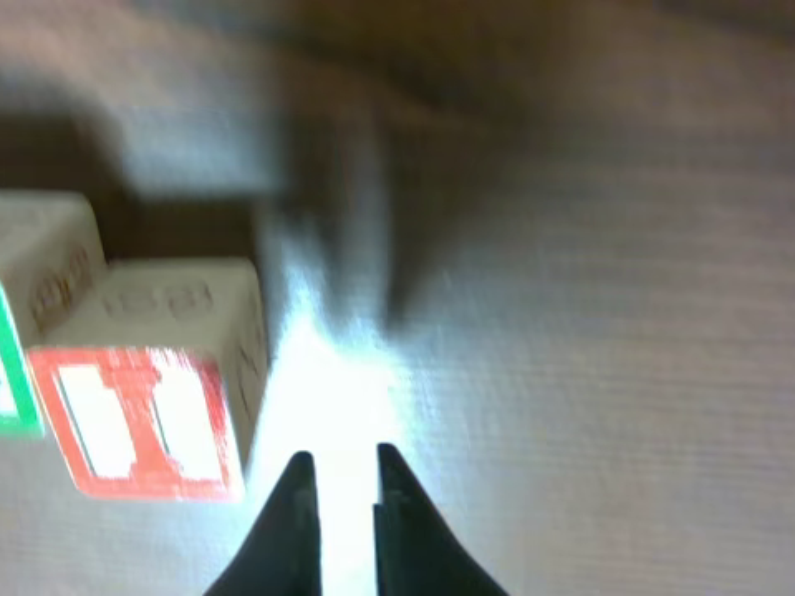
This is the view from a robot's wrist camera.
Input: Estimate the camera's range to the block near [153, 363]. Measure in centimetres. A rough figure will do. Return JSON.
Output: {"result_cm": 8}
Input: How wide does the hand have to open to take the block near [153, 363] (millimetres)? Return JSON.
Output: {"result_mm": 38}
